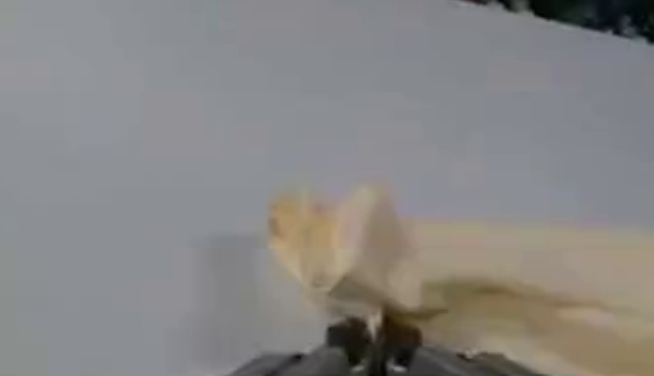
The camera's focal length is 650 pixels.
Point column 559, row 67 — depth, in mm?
510 millimeters

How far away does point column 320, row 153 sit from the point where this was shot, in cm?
32.9 centimeters

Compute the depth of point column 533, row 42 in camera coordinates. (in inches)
21.4 inches

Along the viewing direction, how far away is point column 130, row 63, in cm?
36.2 centimeters

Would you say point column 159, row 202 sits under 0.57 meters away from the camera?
yes

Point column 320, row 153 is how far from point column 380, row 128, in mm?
51 millimeters

